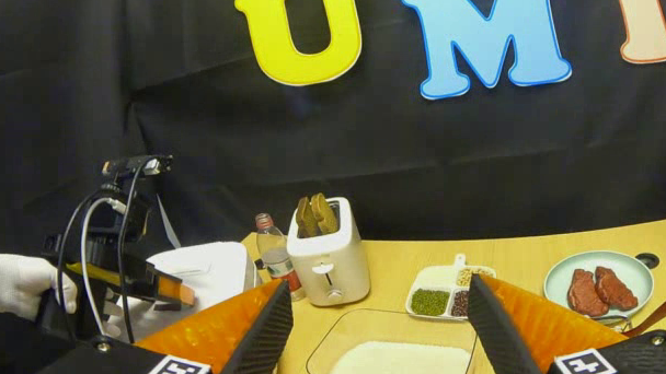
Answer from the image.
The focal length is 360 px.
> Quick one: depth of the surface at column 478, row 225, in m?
Around 0.808 metres
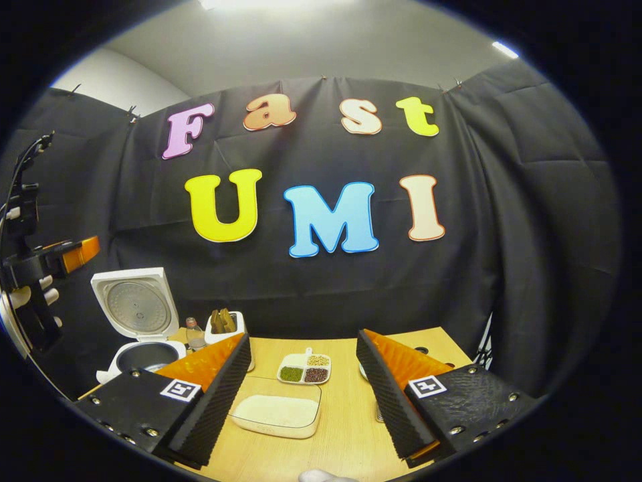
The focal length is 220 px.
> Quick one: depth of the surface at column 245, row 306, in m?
Around 0.785 metres
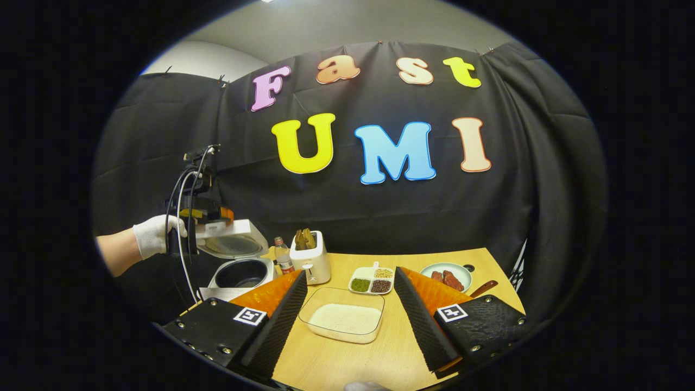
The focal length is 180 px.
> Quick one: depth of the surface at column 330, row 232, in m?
Around 0.845 metres
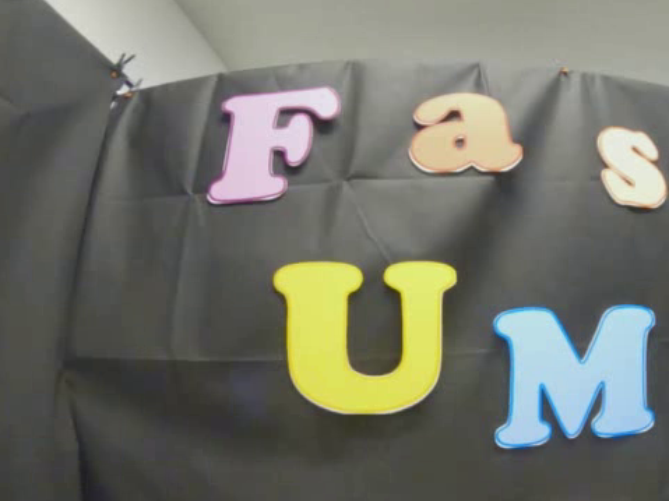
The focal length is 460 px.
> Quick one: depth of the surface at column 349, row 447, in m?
Around 0.660 metres
